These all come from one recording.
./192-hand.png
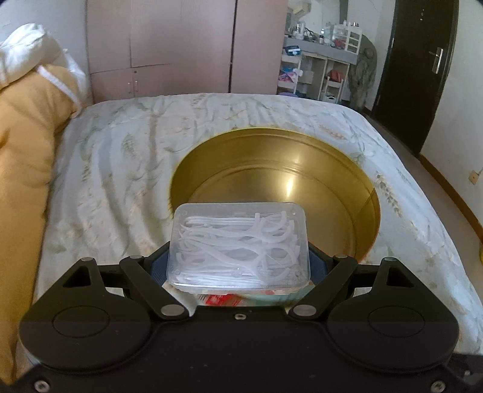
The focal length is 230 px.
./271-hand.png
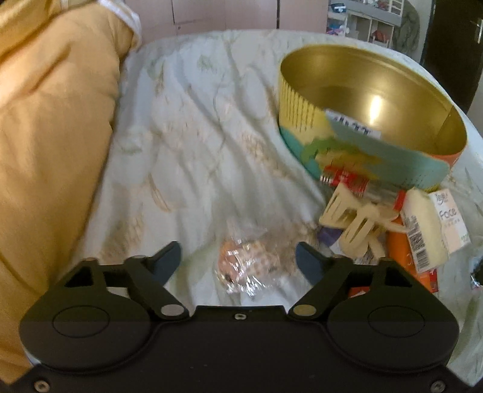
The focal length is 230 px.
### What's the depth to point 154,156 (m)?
About 0.251 m.

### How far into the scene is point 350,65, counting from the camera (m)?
About 0.312 m.

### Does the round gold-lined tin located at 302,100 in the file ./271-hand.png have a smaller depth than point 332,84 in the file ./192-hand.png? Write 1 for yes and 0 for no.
1

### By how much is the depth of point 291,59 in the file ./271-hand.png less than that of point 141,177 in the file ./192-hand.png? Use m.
0.086 m.

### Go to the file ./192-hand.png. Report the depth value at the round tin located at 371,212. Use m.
About 0.266 m.

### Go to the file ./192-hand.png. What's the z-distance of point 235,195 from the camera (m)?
About 0.362 m.

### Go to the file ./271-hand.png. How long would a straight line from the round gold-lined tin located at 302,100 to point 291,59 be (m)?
About 0.125 m.

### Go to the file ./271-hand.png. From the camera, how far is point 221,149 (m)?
About 0.244 m.

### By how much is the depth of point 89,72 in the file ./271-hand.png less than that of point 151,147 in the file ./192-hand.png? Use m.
0.159 m.

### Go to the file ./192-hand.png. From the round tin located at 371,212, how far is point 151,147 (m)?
About 0.392 m.

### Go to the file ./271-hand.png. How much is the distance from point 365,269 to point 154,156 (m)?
About 0.241 m.

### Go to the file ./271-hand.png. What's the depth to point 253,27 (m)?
About 1.411 m.

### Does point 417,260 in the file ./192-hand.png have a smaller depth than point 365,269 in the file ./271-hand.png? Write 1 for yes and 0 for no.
0

